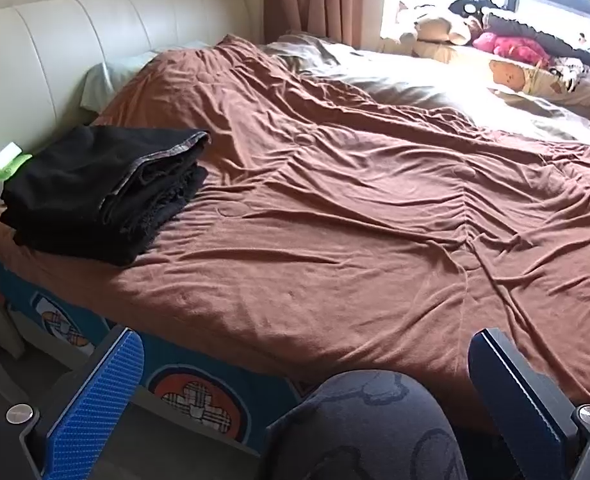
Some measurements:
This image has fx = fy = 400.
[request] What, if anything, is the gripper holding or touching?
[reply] Nothing apparent; its fingers are open.
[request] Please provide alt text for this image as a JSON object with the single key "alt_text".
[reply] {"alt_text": "A bed with a rumpled brown cover and a folded stack of black fabric, seen between two open gripper fingers."}
[request] What's the range from the camera to the spot at pixel [8, 163]?
[reply] Roughly 609 millimeters
[request] Need depth of the brown duvet at pixel [395, 230] from the camera.
[reply] Roughly 619 millimeters
[request] What's the depth to the surface at [403, 154]?
[reply] Roughly 892 millimeters
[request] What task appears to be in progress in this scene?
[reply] The task appears to involve folding clothing or other fabric items on a bed.
[request] I'd like the distance from the camera to the surface at [544, 224].
[reply] Roughly 684 millimeters
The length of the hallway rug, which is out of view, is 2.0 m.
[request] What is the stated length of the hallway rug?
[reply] 2.0 m
